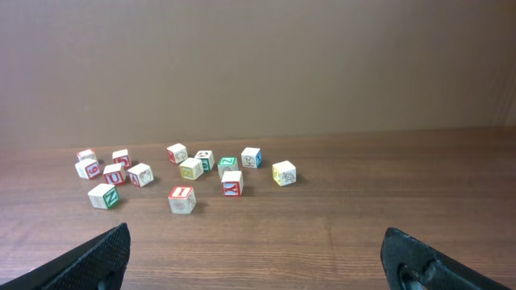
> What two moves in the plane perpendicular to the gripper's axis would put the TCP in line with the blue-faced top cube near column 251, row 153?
Left 0.9 cm and down 15.3 cm.
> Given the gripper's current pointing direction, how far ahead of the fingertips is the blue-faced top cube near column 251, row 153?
37.8 cm.
